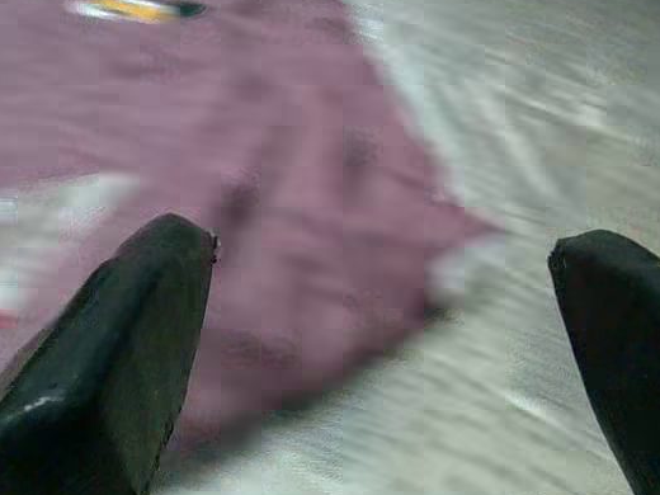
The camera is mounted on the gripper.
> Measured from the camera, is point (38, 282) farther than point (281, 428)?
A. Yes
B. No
B. No
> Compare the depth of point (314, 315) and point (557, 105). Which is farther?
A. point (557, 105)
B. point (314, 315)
A. point (557, 105)
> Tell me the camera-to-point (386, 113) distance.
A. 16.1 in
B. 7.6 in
A. 16.1 in
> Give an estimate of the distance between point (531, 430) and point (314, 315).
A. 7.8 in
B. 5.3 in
B. 5.3 in
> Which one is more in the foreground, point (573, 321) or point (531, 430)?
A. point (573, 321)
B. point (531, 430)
A. point (573, 321)
